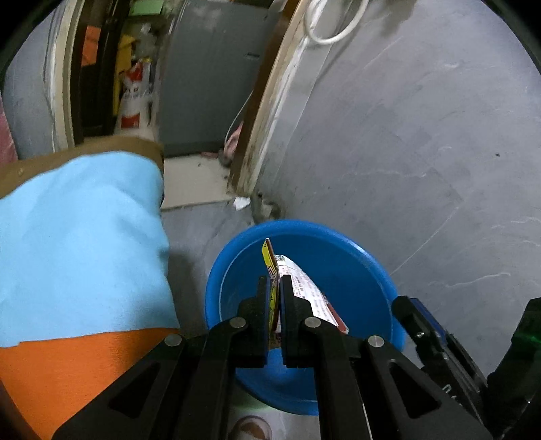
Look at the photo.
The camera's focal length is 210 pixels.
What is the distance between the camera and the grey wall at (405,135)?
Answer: Around 15.4 inches.
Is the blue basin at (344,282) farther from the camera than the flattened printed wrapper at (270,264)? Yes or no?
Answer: yes
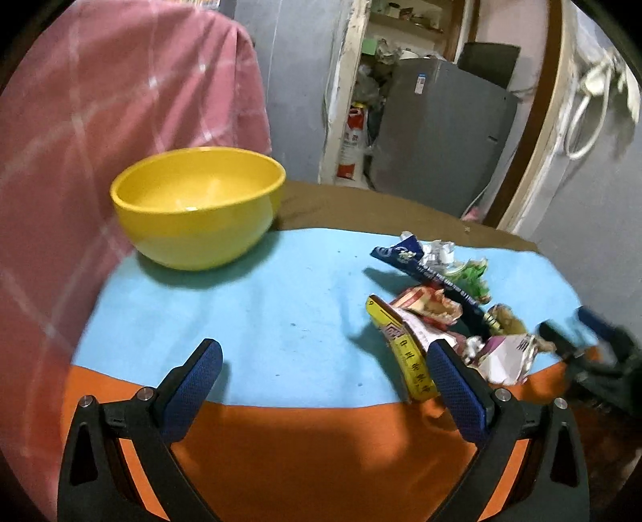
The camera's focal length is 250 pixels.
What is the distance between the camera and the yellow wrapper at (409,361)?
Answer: Around 4.6 inches.
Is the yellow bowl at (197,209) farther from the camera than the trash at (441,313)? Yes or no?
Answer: no
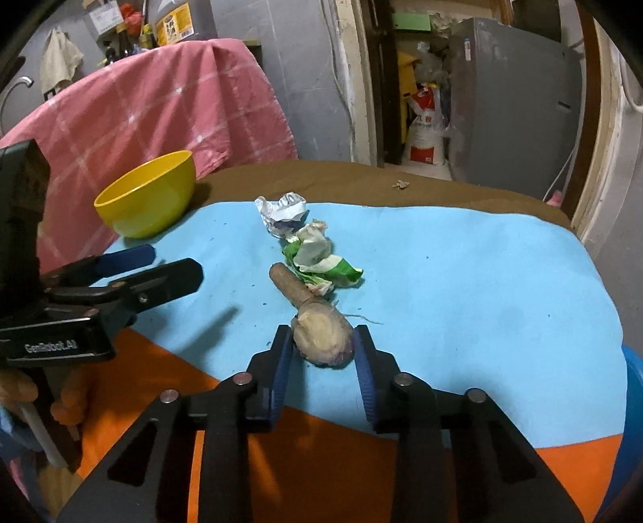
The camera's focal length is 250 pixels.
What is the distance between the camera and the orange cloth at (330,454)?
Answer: Around 3.2 inches.
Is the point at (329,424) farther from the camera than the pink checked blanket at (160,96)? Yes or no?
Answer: no
